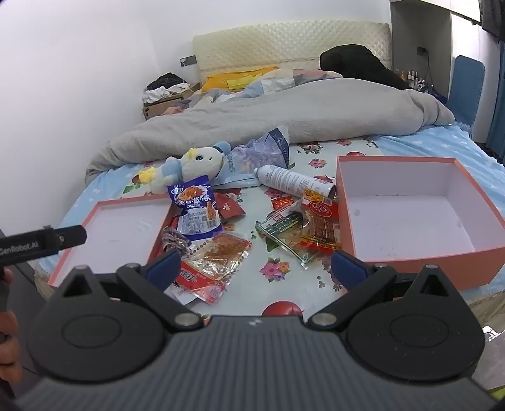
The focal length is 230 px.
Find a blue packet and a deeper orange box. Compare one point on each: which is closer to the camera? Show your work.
Blue packet: pixel (199, 220), depth ≈ 54.0 cm
Deeper orange box: pixel (409, 213), depth ≈ 47.8 cm
Compare the depths: 47.8 < 54.0
Answer: deeper orange box
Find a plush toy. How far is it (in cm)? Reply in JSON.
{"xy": [205, 160], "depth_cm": 62.7}
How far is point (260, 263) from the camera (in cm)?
44.8
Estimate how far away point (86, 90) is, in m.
1.142
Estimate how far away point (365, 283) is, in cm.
7.1
